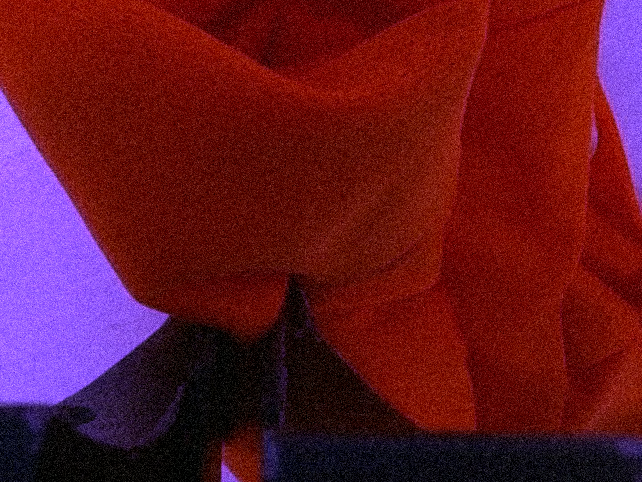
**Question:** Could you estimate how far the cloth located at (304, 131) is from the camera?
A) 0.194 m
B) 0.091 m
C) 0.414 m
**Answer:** B) 0.091 m

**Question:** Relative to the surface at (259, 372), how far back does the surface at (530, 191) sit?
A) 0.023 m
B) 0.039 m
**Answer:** B) 0.039 m

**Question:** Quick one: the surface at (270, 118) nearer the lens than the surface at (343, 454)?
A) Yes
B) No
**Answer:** B) No

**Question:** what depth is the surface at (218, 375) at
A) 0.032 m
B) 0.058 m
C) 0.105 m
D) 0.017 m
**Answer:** C) 0.105 m

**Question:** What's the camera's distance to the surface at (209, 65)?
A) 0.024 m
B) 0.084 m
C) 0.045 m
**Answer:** B) 0.084 m

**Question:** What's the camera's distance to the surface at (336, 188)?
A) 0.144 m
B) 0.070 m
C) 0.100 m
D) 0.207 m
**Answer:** C) 0.100 m

